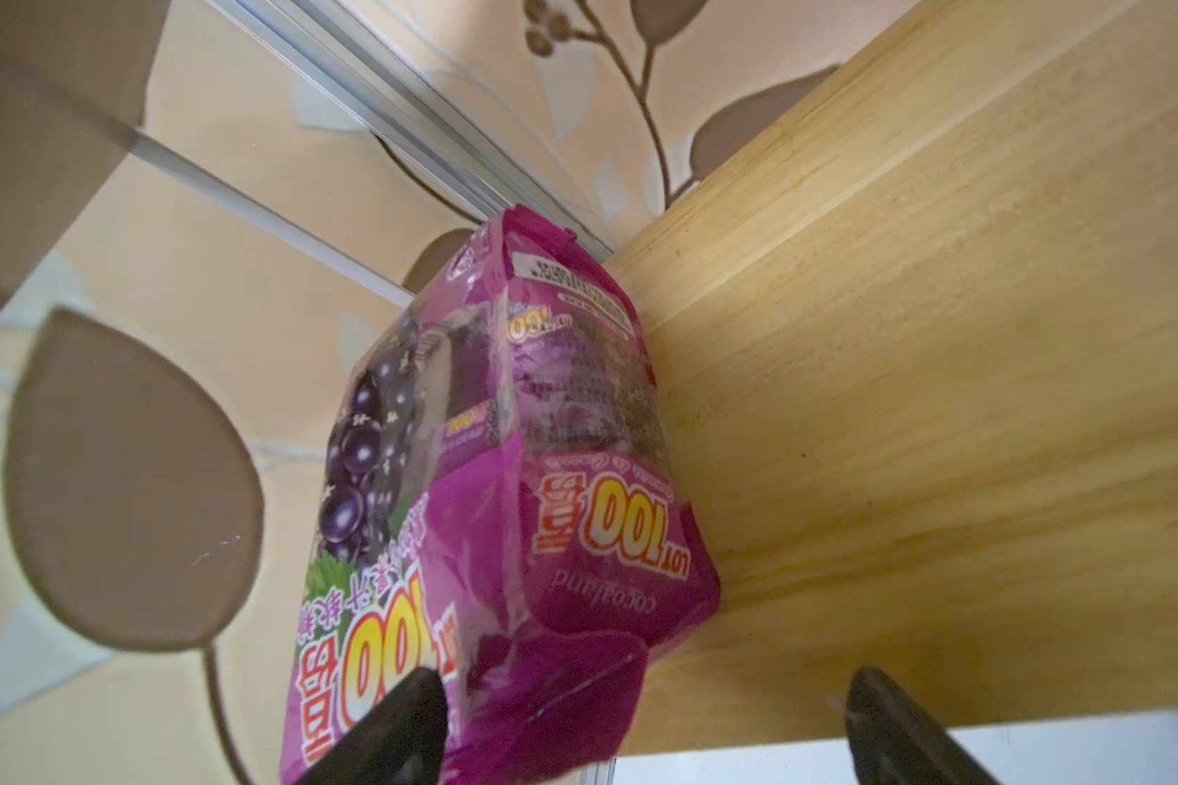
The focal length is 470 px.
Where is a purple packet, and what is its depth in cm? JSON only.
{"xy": [510, 560], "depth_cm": 9.8}
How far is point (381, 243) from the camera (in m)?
0.319
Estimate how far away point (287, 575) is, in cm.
25.9
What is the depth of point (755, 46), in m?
0.263
